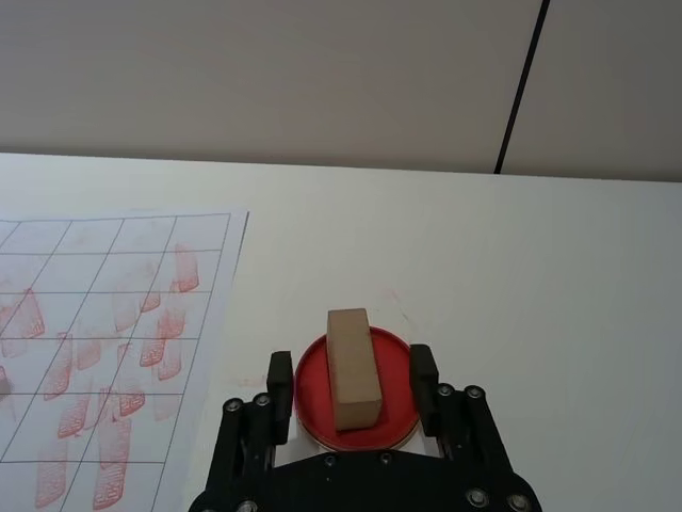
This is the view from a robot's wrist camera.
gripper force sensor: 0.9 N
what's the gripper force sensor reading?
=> 0.9 N
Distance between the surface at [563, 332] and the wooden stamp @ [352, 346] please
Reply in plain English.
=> The segment joining the surface at [563, 332] and the wooden stamp @ [352, 346] has a length of 136 millimetres.
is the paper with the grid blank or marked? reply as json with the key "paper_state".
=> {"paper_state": "marked"}
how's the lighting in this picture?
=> it's fairly dim and soft, but things are still easy to make out.
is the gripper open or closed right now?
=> the gripper is open, with its two fingers spread apart.
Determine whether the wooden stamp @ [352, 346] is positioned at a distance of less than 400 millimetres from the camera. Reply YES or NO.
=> YES
